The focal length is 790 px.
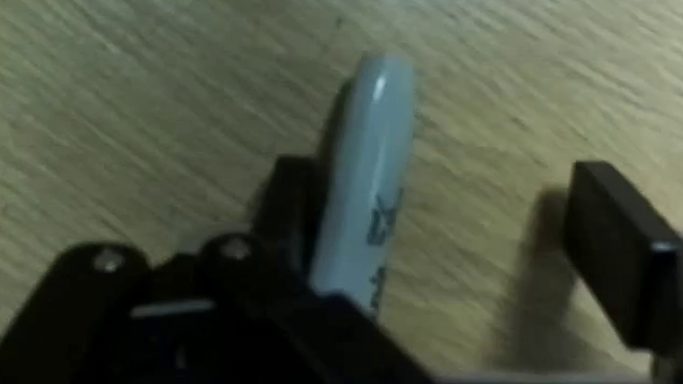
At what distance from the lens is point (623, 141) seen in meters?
0.18

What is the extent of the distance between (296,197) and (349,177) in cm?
1.2

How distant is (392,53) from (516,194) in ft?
0.14

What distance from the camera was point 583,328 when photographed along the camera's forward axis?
17.9 centimetres

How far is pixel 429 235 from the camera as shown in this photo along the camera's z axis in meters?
0.17

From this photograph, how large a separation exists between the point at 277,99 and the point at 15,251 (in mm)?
63

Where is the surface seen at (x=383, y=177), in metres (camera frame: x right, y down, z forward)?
(0.008, -0.003, 0.149)

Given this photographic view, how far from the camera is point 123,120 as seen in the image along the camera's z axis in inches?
6.40

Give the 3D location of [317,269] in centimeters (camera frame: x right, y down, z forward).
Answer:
(-0.5, 1.4, 14.6)

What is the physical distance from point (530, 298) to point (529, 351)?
1.1 cm

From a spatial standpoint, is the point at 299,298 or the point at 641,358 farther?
the point at 641,358

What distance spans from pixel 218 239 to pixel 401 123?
4.6 cm

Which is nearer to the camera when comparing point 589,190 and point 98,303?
point 98,303

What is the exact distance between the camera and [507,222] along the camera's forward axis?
176mm

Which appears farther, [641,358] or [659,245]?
[641,358]

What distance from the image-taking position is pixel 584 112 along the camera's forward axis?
180 mm

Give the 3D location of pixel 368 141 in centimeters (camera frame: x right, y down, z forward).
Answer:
(0.5, -1.0, 15.0)

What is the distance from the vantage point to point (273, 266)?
0.391ft

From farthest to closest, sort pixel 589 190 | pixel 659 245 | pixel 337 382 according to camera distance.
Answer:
pixel 589 190 → pixel 659 245 → pixel 337 382

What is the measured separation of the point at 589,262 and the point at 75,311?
100 mm

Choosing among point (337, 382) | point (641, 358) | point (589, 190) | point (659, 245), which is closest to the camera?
point (337, 382)

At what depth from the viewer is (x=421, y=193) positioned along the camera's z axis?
0.17 meters

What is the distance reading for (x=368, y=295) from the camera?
0.15 meters
